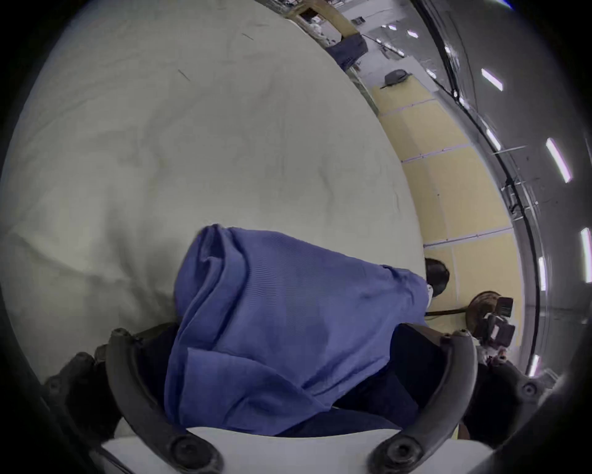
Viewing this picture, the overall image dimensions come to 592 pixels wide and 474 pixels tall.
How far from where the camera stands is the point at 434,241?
124.3 centimetres

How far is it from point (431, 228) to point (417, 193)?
39.5 cm

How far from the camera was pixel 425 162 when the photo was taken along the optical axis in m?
1.436

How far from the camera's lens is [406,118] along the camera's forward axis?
1.665 m

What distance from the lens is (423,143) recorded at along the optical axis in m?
1.472

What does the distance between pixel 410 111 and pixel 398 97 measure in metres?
0.439

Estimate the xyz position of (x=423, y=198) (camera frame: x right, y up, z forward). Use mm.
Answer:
(1243, 386, 1394)

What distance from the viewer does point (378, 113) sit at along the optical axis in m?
1.664

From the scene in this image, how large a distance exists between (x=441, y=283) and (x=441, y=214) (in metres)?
0.639

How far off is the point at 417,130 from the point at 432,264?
164.9 centimetres

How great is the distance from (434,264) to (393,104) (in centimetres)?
235.5

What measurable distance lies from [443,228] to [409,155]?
3.028 ft

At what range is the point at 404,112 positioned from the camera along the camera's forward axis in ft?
5.593

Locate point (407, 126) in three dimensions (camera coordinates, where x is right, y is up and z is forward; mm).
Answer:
(1420, 1416, 1647)

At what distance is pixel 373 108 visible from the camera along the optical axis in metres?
1.594

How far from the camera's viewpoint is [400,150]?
1.663 meters

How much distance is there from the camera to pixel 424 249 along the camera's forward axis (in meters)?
1.299

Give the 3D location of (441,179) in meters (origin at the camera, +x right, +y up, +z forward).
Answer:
(1.445, 0.586, 1.284)
